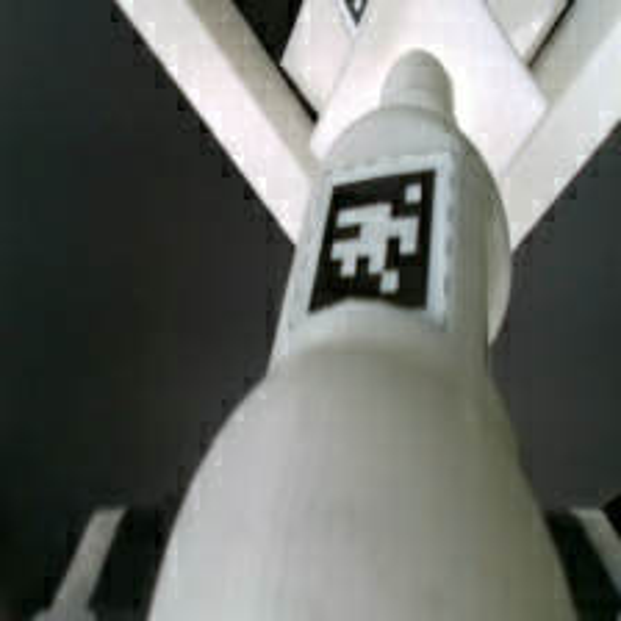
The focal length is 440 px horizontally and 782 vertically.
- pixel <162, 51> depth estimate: 0.180 metres
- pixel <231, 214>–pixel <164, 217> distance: 0.039 metres
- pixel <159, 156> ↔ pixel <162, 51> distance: 0.061 metres
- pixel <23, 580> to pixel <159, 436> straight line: 0.202 metres
